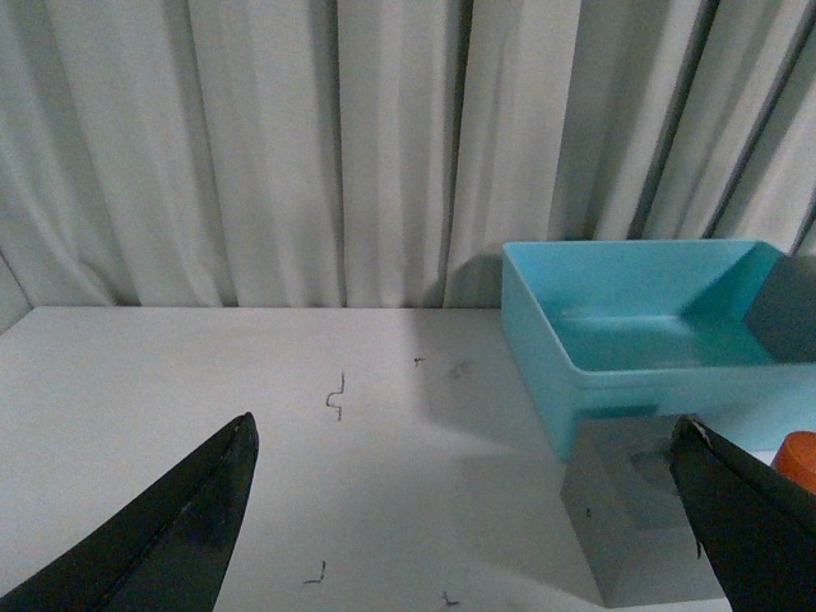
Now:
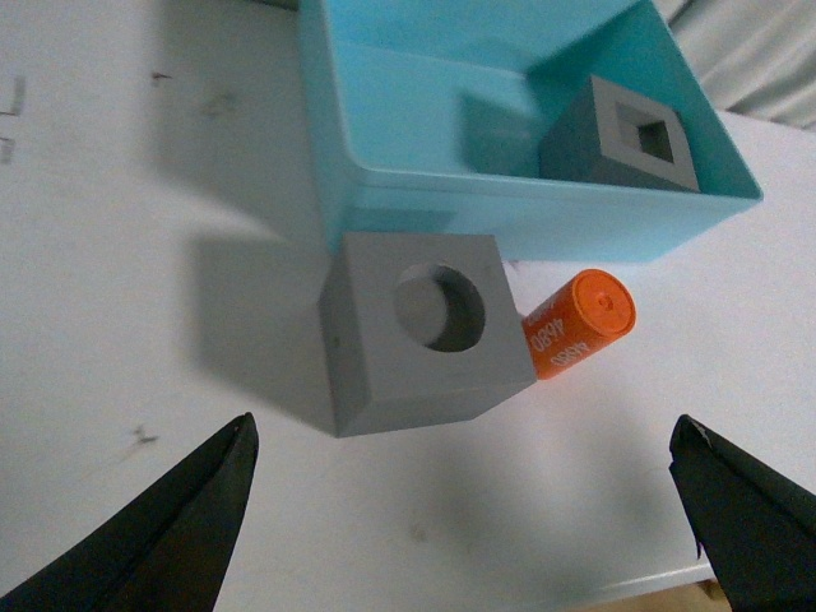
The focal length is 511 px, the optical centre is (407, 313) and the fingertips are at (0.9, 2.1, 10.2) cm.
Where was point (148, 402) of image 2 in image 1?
[447, 574]
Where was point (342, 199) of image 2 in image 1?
[567, 407]
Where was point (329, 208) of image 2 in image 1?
[554, 422]
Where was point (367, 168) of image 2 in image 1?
[588, 374]
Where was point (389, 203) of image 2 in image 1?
[606, 402]
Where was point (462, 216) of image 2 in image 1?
[663, 407]
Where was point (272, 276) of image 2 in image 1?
[520, 479]
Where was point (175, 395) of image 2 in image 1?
[465, 569]
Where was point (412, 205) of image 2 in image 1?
[623, 402]
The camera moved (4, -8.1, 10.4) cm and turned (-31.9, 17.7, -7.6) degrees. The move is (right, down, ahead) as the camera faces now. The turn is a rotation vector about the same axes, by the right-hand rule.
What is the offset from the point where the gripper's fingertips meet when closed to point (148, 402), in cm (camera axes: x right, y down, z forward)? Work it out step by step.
Match in image 1: (447, 574)
Lens distortion: small
Without the rotation = (447, 574) rotated by (31.9, -17.7, 7.6) degrees = (273, 264)
Shift in y = 264 - 402 = -138 px
Pixels from centre = 264 - 313 = -49 px
Depth = (focal length × move down - pixels from centre × move ahead) / shift = (511 × (-8.1) - (-49) × 10.4) / (-138) = (-4139.1 - (-509.6)) / (-138) = -3629.5 / (-138) = 26.3 cm
Right of the camera ≈ -13.5 cm
Down from the camera ≈ 4.6 cm
From the fingertips = (right, down, depth) - fingertips = (-13.5, 4.6, 26.3) - (0.9, 2.1, 10.2) = (-14.4, 2.5, 16.1) cm
Is that point where the fingertips would close? no
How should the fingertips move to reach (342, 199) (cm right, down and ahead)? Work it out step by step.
Match in image 1: (567, 407)
Lens distortion: small
Without the rotation = (567, 407) rotated by (31.9, -17.7, 7.6) degrees = (410, 123)
Shift in y = 123 - 199 = -76 px
Pixels from centre = 123 - 313 = -190 px
Depth = (focal length × move down - pixels from centre × move ahead) / shift = (511 × (-8.1) - (-190) × 10.4) / (-76) = (-4139.1 - (-1976)) / (-76) = -2163.1 / (-76) = 28.5 cm
Right of the camera = (x - centre x) × depth / focal length = (342 - 407) × 28.5 / 511 = -3.6 cm
Down from the camera = (y - centre y) × depth / focal length = (199 - 313) × 28.5 / 511 = -6.4 cm
From the fingertips = (right, down, depth) - fingertips = (-3.6, -6.4, 28.5) - (0.9, 2.1, 10.2) = (-4.5, -8.5, 18.3) cm
Is that point where the fingertips would close? no
